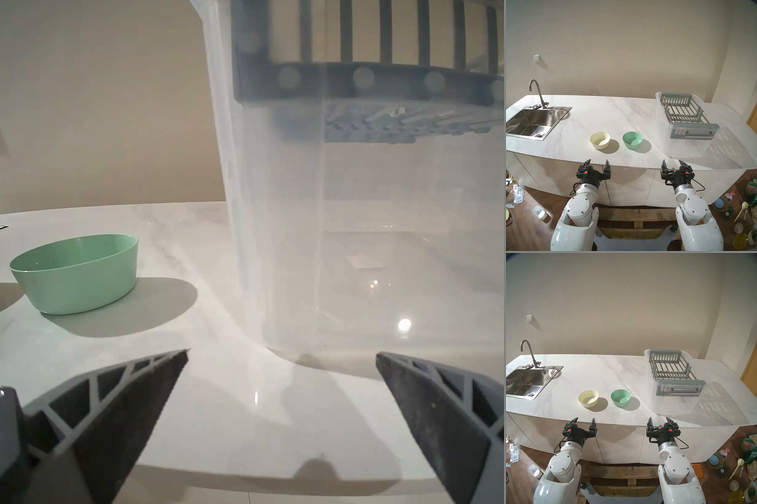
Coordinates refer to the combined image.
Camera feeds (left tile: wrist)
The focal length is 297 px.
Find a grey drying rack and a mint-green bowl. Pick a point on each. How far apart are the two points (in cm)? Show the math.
Grey drying rack: pixel (424, 65), depth ≈ 12.0 cm
Mint-green bowl: pixel (75, 274), depth ≈ 22.0 cm
Difference in the image plane ≈ 24.7 cm
Depth difference = 22.0 - 12.0 = 10.0 cm
Distance = √(difference in the image plane² + depth difference²) = √(24.7² + 10.0²) = 26.6 cm
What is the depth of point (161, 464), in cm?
11.6
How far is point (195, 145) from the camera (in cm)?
110.6
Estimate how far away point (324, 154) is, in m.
0.136
